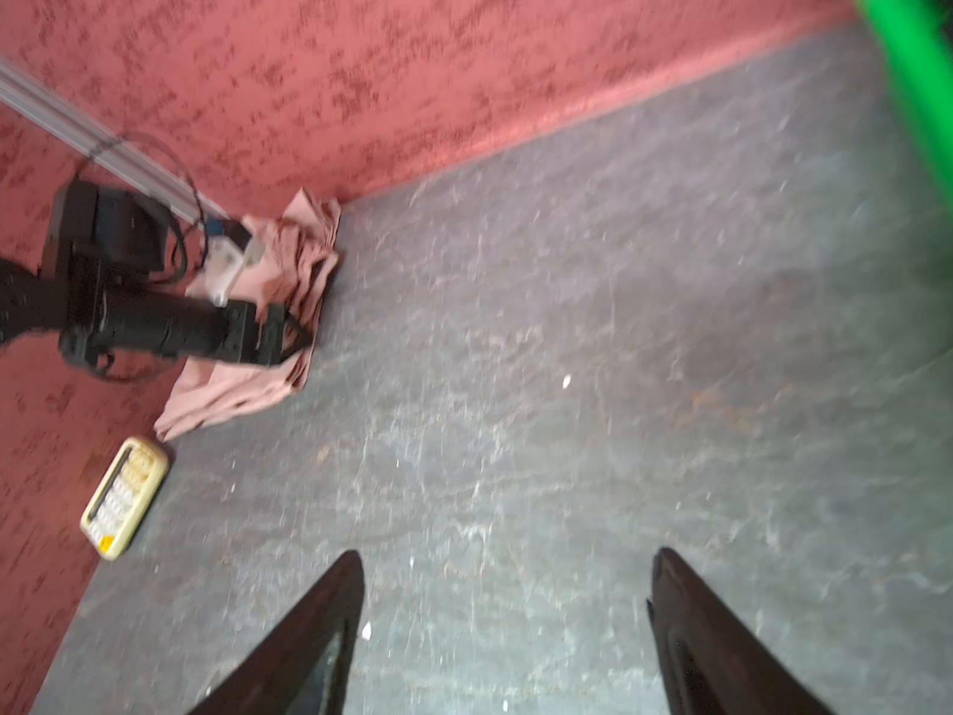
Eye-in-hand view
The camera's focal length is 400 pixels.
Query: Give the two-axis move, ignoring depth, that centers the gripper on the green perforated basket at (946, 132). In centimeters, please. Positive means right and up.
Result: (19.2, 8.7)
Query: Along the approach direction, how far is the green perforated basket at (946, 132) past the fingertips in centimeters?
Result: 12.7
